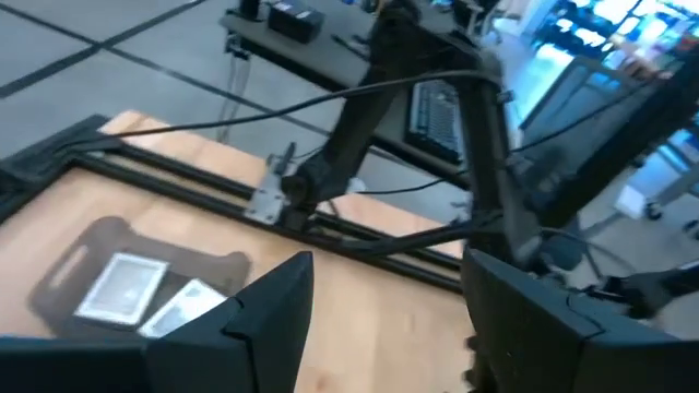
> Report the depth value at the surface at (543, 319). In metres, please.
Roughly 0.066 m.
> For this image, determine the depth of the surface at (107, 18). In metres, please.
About 2.515 m.
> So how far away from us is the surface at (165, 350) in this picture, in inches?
Estimated at 1.5 in.
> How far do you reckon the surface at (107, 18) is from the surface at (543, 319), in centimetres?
Just about 331.8 cm.
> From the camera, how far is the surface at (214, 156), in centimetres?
69.2 cm, roughly.
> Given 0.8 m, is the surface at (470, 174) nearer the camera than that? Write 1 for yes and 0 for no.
1
